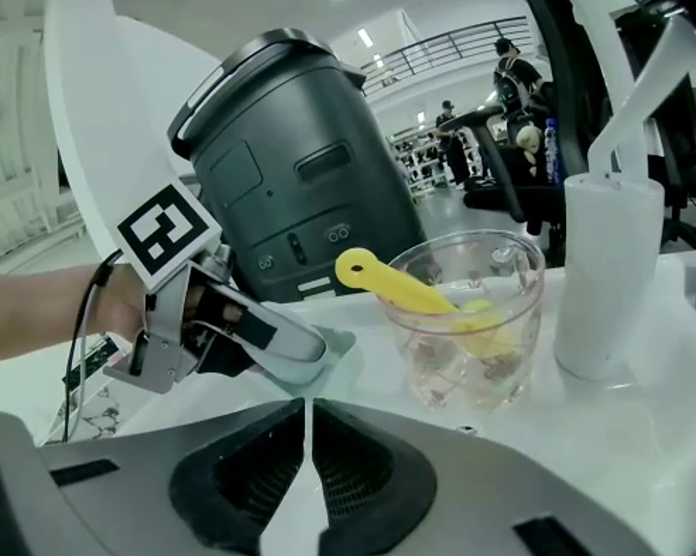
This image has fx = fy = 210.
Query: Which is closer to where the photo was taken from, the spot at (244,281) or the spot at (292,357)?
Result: the spot at (292,357)
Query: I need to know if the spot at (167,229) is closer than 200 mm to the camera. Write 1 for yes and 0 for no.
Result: 1
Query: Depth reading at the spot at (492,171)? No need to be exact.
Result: about 655 mm
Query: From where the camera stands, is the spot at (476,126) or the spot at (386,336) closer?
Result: the spot at (386,336)
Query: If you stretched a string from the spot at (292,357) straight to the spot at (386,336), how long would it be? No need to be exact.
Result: about 96 mm
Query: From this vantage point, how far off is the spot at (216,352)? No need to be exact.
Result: about 163 mm
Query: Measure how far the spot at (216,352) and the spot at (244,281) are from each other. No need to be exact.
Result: about 513 mm
